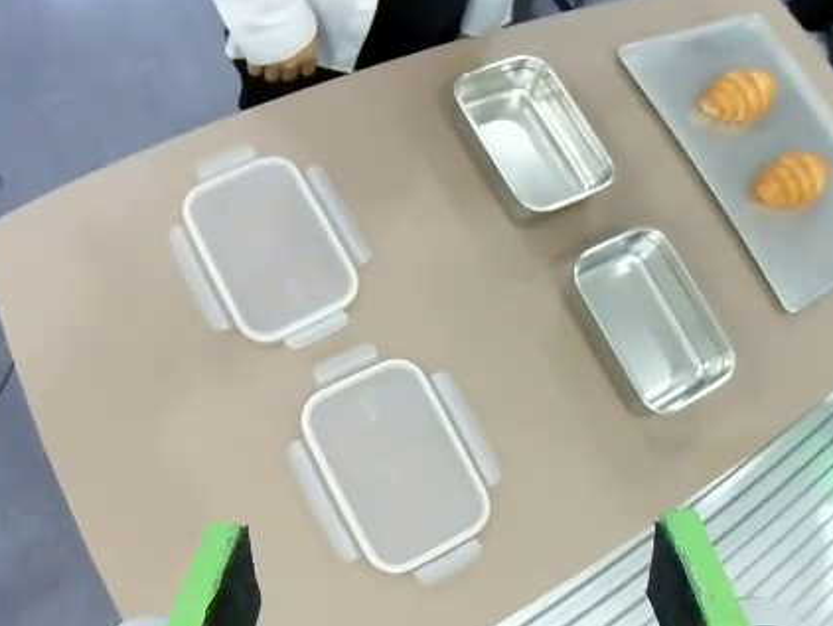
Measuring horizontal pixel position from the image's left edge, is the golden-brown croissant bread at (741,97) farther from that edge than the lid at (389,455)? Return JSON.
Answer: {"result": "yes"}
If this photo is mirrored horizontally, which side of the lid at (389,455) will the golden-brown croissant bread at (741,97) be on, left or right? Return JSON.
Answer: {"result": "left"}
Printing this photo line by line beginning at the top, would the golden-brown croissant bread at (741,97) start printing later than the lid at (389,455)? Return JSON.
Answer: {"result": "no"}
